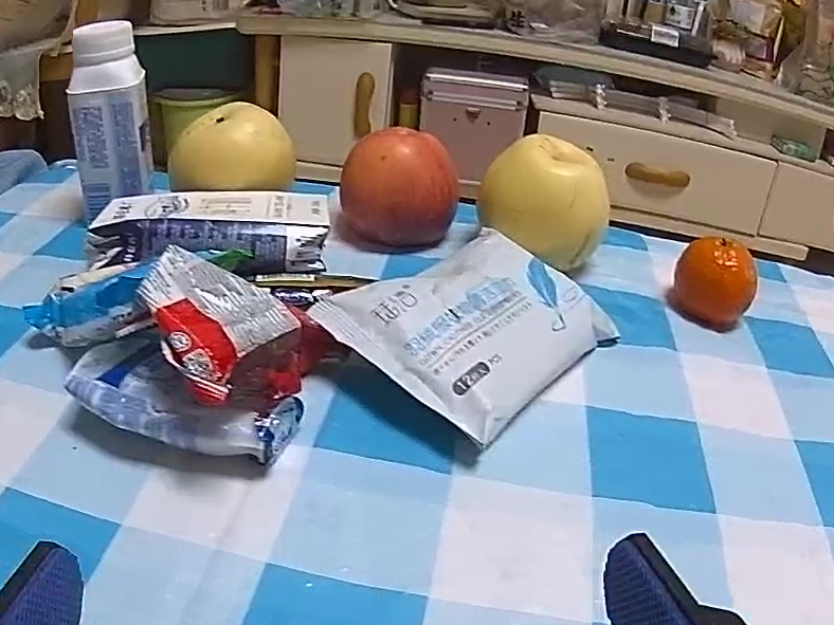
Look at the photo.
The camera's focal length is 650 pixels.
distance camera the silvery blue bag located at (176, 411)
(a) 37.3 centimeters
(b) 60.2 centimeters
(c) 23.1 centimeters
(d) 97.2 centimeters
c

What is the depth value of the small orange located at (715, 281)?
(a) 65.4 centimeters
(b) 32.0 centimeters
b

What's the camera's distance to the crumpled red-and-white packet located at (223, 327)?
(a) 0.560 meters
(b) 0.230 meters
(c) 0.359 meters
b

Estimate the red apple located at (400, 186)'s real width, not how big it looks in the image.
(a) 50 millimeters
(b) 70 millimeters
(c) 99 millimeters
b

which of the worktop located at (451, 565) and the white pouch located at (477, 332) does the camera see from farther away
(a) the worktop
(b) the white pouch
b

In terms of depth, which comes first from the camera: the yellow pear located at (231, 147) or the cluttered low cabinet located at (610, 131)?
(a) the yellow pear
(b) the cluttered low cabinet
a

